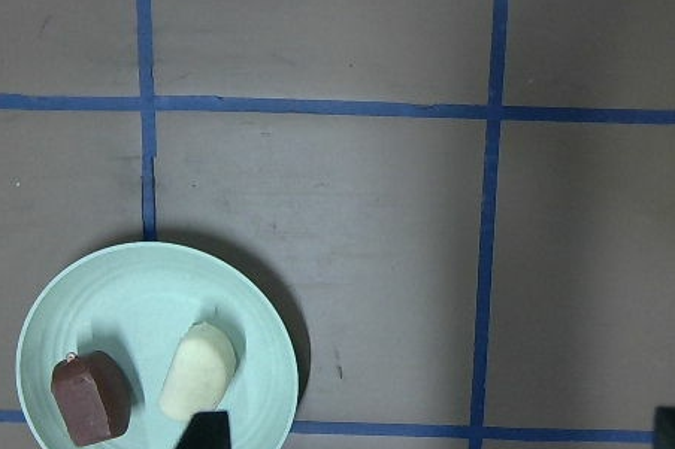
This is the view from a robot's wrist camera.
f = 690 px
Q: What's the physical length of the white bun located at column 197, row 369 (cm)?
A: 6.6 cm
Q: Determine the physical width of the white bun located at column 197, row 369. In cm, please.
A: 4.1 cm
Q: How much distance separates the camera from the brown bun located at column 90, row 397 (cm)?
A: 46.5 cm
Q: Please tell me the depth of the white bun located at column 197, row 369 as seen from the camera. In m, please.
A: 0.465 m
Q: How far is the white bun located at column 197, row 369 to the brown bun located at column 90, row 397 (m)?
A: 0.075 m
